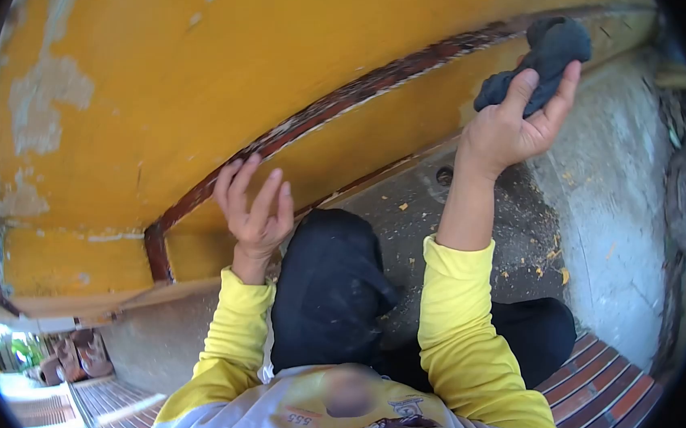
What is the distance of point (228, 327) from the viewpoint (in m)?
0.31

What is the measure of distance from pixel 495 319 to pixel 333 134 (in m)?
0.32

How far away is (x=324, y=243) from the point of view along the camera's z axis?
11.20 inches

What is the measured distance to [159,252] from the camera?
1.102 feet

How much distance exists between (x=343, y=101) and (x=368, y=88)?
0.101 ft

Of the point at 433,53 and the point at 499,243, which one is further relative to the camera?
the point at 499,243

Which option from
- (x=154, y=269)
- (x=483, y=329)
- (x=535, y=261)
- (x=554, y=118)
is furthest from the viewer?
(x=535, y=261)

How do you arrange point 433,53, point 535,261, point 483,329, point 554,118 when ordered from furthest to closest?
1. point 535,261
2. point 483,329
3. point 433,53
4. point 554,118

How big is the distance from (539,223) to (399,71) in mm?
528

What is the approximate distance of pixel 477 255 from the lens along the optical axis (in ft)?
0.78

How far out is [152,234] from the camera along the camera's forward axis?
33.2 cm

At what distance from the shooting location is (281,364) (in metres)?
0.36

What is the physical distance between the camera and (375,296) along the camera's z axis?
332mm

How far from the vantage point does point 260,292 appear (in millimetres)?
338

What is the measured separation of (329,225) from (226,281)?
0.585 feet

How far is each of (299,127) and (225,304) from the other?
0.887ft

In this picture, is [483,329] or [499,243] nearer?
[483,329]

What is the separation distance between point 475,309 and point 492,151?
187 mm

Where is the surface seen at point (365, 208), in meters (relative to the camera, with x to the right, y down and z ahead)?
(0.058, -0.014, 0.645)

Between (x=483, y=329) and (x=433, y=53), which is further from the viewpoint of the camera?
(x=483, y=329)

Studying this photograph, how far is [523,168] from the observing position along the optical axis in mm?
508

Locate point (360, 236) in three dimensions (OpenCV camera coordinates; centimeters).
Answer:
(2.1, 2.7, 29.8)

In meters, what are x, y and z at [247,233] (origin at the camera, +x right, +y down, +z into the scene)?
(-0.114, 0.024, 0.281)
